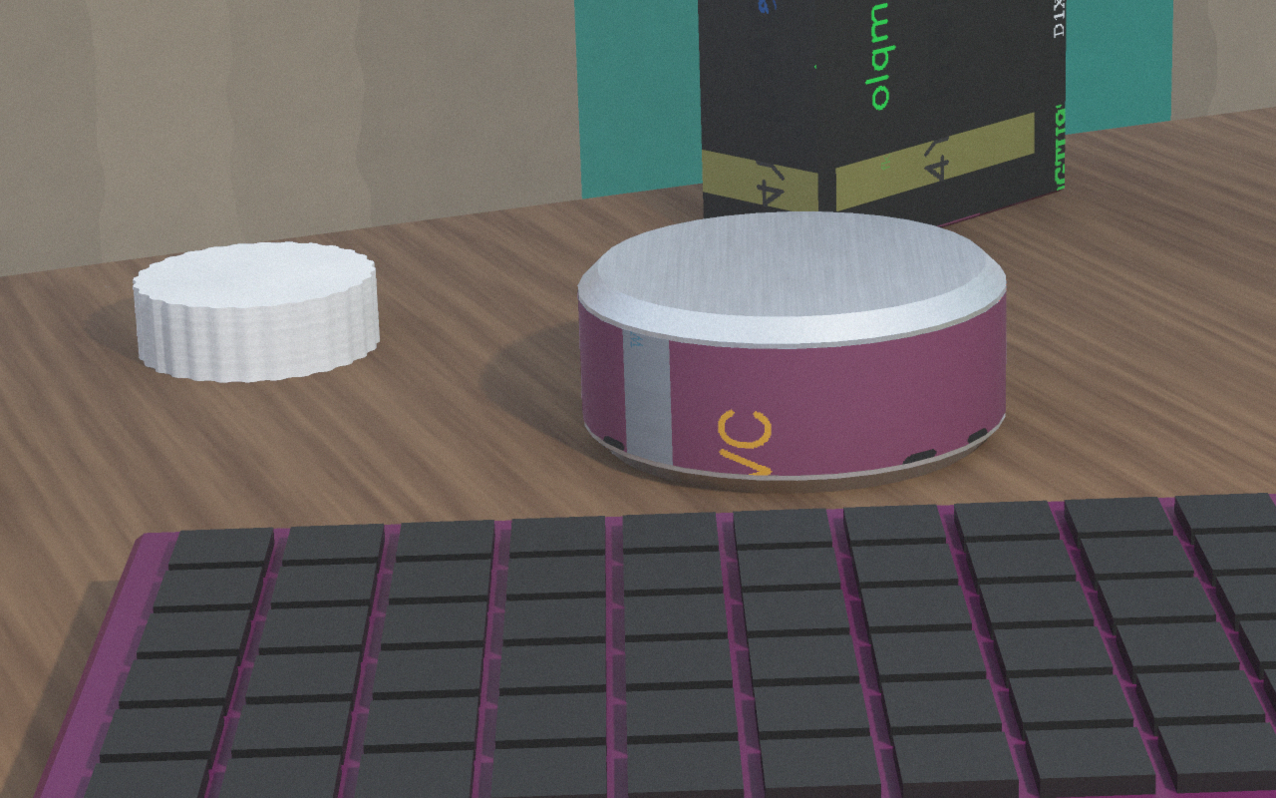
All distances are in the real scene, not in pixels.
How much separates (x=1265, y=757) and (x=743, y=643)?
0.089m

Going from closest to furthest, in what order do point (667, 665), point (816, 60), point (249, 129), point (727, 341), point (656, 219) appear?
point (667, 665) < point (727, 341) < point (816, 60) < point (656, 219) < point (249, 129)

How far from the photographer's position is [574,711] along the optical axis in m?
0.460

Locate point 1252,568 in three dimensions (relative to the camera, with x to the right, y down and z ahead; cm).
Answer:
(9.9, 2.7, 50.5)

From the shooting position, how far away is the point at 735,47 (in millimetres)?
747

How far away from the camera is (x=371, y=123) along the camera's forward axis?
13.115 ft

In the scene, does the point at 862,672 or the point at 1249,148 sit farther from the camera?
the point at 1249,148

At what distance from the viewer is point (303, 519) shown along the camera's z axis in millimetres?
591

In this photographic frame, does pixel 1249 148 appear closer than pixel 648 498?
No

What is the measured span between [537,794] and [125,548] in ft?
0.555

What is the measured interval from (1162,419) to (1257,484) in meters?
0.041

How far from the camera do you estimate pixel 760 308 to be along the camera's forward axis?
59.0 centimetres

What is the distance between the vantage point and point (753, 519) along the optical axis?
0.534m

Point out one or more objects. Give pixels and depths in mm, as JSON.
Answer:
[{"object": "can", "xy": [793, 350], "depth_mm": 582}]

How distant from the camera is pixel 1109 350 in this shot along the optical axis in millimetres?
675

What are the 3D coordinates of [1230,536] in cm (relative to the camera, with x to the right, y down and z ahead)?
(9.8, 2.3, 51.9)

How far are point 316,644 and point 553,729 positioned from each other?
5.1 centimetres

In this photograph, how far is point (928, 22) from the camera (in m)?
0.754
